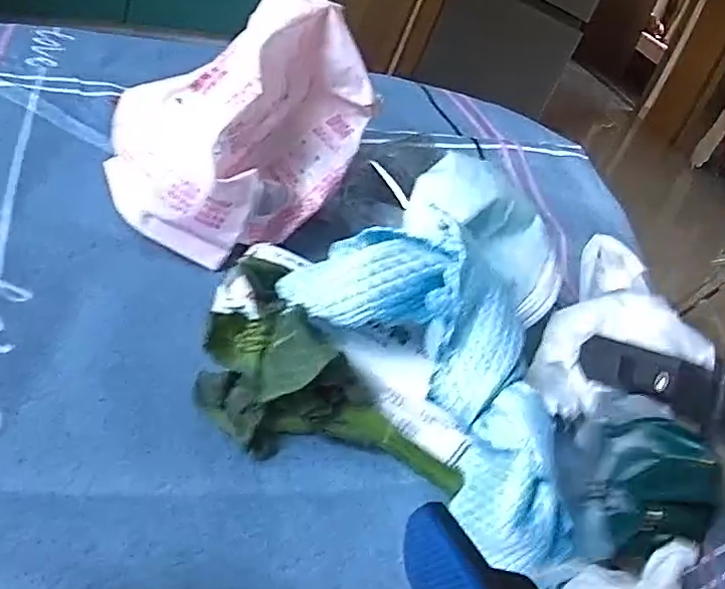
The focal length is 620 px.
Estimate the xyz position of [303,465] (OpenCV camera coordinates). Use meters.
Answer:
(-0.018, 0.056, 0.197)

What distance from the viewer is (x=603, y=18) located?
4417mm

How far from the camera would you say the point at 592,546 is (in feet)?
0.64

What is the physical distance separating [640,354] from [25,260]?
0.23 meters

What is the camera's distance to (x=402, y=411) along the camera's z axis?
0.21m

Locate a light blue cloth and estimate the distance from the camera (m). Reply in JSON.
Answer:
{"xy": [454, 339], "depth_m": 0.192}

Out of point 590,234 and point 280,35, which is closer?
point 280,35

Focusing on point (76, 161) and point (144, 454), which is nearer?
point (144, 454)

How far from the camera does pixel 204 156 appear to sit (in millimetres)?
225

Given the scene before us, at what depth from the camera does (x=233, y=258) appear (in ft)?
0.84

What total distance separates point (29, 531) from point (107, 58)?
0.31 metres

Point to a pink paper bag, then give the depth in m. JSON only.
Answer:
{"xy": [244, 138], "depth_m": 0.240}

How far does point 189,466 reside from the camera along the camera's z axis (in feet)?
0.58

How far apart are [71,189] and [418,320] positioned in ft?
0.53

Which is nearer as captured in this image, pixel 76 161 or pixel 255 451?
pixel 255 451

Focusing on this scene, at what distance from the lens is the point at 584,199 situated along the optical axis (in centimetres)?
42.8

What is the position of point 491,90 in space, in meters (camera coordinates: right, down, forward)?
(0.476, -0.688, 2.036)

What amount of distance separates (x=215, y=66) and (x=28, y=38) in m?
0.21

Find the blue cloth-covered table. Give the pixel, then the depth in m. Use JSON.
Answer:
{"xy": [92, 530], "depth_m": 0.148}

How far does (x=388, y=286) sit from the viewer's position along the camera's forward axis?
19.2cm
